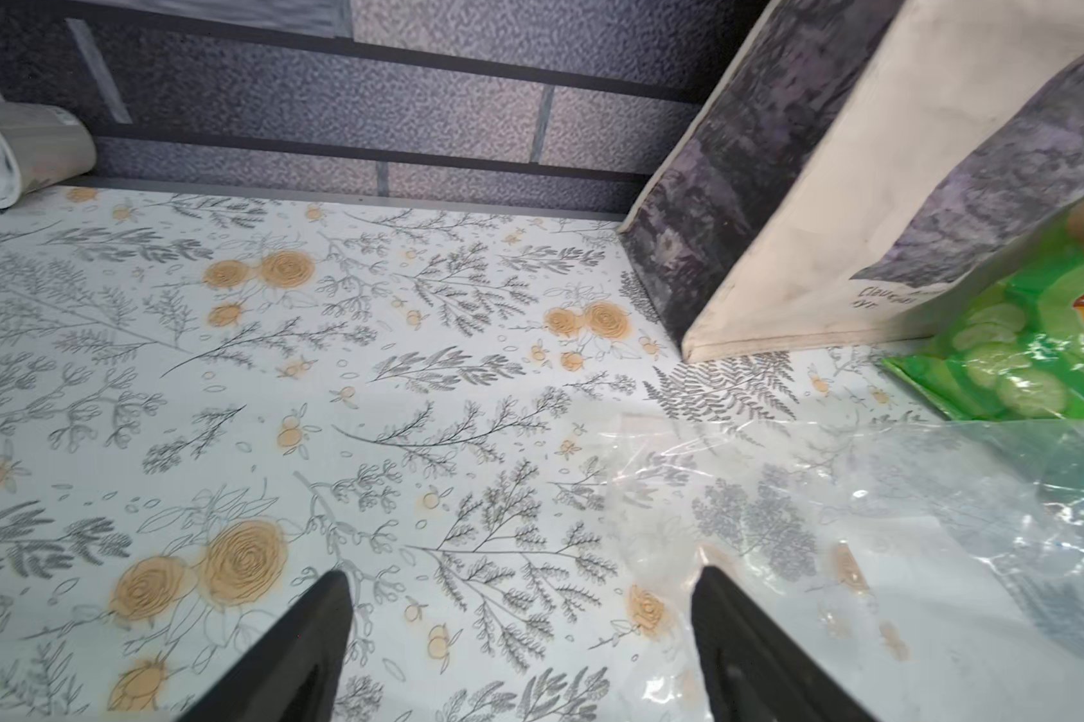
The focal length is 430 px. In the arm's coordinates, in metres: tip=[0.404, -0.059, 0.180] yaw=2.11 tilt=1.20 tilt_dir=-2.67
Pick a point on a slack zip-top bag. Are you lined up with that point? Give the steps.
Slack zip-top bag: at (893, 527)
Where the gripper would land, going straight down: (457, 678)
Error right in the picture ≈ 0.299 m
Error up in the picture ≈ 0.087 m
Picture right, in the arm's axes = (cos(yaw), sin(yaw)) = (cos(2.11), sin(2.11)) = (-0.513, 0.858)
Picture up, in the arm's axes = (-sin(yaw), cos(yaw)) = (-0.858, -0.513)
Move = error right · picture right + error up · picture up = 0.299 · (-0.513, 0.858) + 0.087 · (-0.858, -0.513) = (-0.228, 0.212) m
New position = tip + move = (0.404, -0.059) + (-0.228, 0.212) = (0.176, 0.153) m
Length of the move = √((-0.228)² + 0.212²) = 0.311 m
Lined up (within 0.02 m)? 0.311 ≥ 0.02, so no
